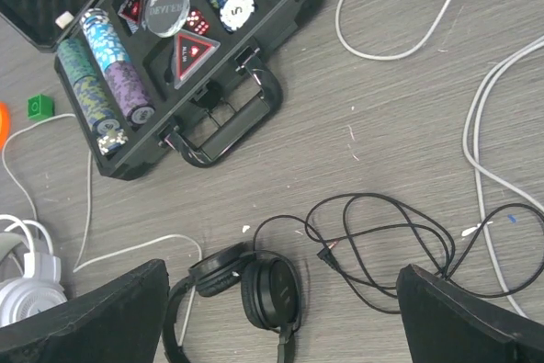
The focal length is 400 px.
Relative to the case handle, is a leftward gripper move in the camera view a move away from or toward it?
toward
Sorting the case handle and the grey padded ear cup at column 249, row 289 by pixel row counted from the top, largest first, which ends up first in the list: the grey padded ear cup or the case handle?
the grey padded ear cup
